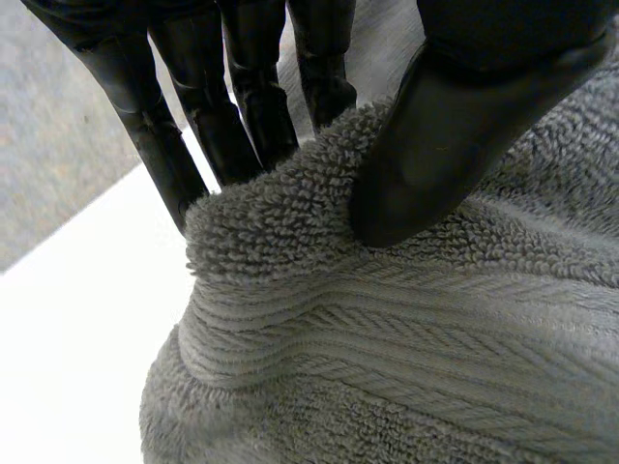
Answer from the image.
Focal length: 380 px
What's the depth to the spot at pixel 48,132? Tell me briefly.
From where the picture was taken, the spot at pixel 48,132 is about 55.3 centimetres away.
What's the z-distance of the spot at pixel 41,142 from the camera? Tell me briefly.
From where the picture was taken, the spot at pixel 41,142 is about 55.1 centimetres away.
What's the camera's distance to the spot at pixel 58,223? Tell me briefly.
Seen from the camera, the spot at pixel 58,223 lies at a depth of 59.0 centimetres.
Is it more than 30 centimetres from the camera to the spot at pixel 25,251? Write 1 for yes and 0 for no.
1
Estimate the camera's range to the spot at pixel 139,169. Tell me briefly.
The camera is separated from the spot at pixel 139,169 by 61.1 centimetres.
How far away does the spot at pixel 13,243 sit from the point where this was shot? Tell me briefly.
From where the picture was taken, the spot at pixel 13,243 is about 56.6 centimetres away.
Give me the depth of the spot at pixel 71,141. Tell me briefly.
The range from the camera to the spot at pixel 71,141 is 57.0 centimetres.
